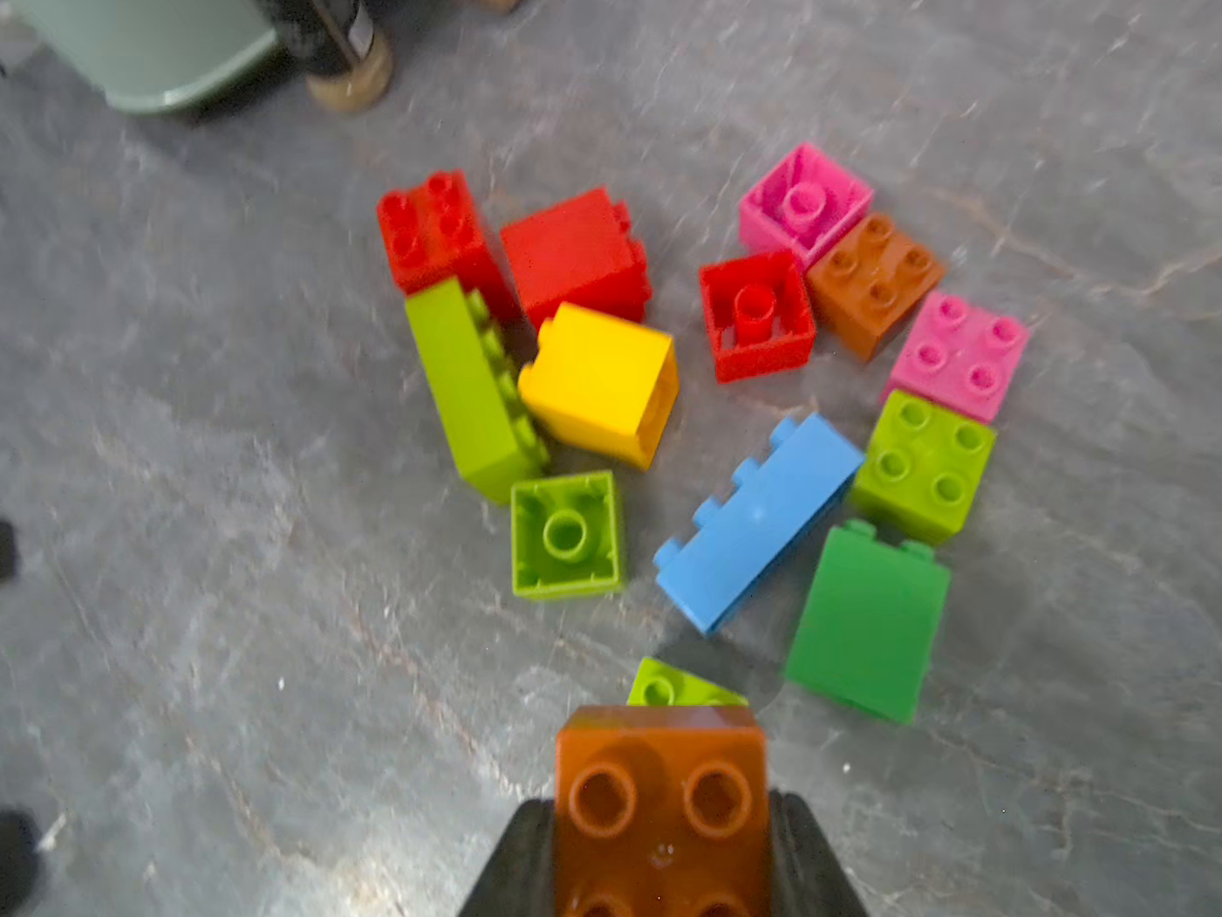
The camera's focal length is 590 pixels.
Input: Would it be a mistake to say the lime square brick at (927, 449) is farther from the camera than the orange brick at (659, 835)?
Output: no
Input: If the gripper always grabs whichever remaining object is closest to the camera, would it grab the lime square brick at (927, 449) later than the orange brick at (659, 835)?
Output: yes
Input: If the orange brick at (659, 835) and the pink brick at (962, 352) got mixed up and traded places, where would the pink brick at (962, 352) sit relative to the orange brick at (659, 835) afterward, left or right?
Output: left
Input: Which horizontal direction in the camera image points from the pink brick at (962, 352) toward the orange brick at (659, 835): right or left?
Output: left
